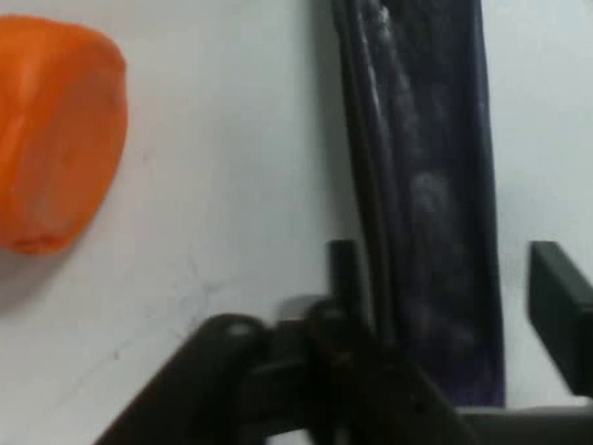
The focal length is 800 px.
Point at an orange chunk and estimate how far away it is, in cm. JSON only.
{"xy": [8, 129], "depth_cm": 17.8}
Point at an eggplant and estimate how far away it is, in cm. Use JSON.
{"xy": [420, 101], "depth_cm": 21.3}
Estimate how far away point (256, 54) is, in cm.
24.6
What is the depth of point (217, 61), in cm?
24.5
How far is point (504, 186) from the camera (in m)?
0.239
